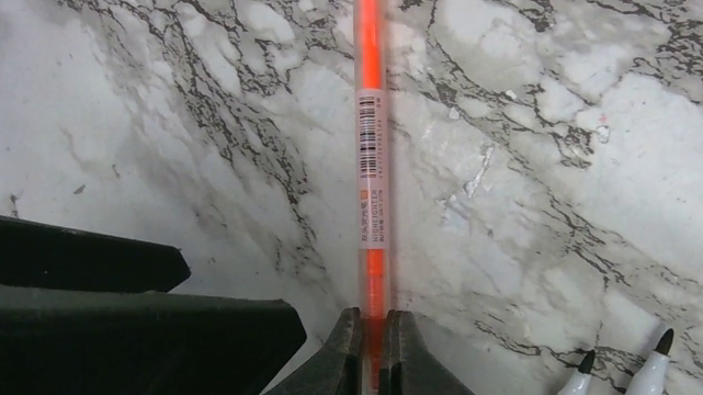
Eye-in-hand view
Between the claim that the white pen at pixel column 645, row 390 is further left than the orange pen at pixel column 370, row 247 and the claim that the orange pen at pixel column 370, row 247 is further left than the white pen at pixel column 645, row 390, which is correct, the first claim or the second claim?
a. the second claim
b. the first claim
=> a
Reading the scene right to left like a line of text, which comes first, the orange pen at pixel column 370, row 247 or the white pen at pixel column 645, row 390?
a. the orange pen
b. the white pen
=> b
